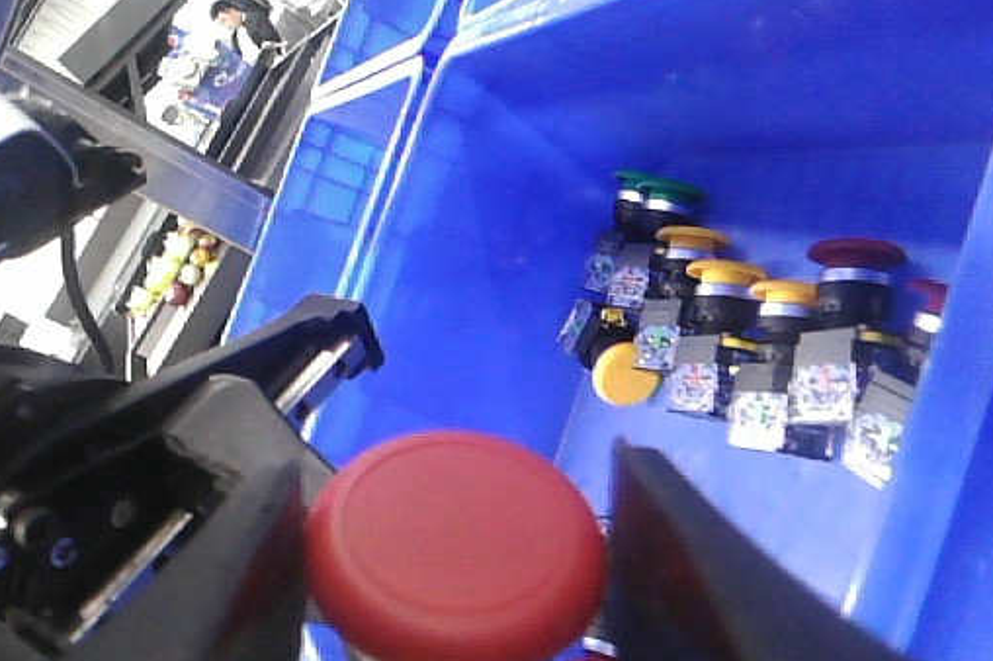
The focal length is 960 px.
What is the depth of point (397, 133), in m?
0.602
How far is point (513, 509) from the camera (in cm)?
11.1
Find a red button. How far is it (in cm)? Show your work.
Position in the image: (454, 550)
Edge pixels: (307, 554), (604, 554)
Size in the image = 604 - 307 = 297 px
Physical size: about 3.2 cm
Distance = focal length * physical size / size in the image = 960 * 3.2 / 297 = 10.3 cm
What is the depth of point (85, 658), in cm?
7.5
